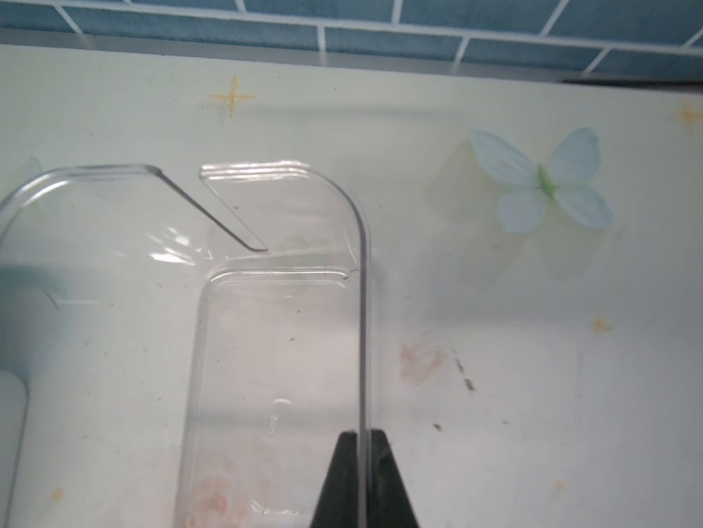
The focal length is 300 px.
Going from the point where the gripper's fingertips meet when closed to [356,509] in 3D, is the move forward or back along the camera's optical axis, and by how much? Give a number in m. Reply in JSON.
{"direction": "back", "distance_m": 0.028}

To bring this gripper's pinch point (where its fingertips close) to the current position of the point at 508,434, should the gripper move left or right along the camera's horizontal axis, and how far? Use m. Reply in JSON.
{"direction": "right", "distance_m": 0.098}

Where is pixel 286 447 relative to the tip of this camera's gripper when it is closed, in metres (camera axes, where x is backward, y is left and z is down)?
(-0.085, 0.041, 0.051)

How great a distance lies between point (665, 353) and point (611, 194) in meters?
0.113

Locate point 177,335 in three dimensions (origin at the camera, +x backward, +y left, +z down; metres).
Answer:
(-0.193, 0.114, 0.044)

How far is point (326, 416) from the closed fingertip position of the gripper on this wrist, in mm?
99

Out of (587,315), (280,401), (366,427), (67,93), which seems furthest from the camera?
(67,93)

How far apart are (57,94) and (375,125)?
10.00 inches

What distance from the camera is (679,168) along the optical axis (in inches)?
9.39

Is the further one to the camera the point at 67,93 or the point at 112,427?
the point at 67,93

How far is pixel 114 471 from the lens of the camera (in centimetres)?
17.3

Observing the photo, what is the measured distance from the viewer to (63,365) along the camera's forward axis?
18.7 cm

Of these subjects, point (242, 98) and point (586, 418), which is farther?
point (242, 98)

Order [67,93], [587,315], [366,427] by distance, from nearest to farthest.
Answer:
[366,427], [587,315], [67,93]

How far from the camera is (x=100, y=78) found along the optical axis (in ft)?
0.809

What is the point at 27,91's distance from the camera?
0.794 feet

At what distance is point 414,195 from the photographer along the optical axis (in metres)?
0.226

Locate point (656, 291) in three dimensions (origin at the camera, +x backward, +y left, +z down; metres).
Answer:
(-0.211, -0.220, 0.018)

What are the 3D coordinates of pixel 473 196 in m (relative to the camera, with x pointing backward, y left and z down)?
(-0.227, -0.093, -0.048)

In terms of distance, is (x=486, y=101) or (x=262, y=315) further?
(x=486, y=101)

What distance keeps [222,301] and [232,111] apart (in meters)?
0.144

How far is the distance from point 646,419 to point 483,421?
4.30 inches

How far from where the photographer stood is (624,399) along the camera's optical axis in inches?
7.53

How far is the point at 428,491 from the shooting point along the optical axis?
17.5 centimetres

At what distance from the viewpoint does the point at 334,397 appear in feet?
0.613

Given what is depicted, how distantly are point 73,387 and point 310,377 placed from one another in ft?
0.484

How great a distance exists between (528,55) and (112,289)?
352mm
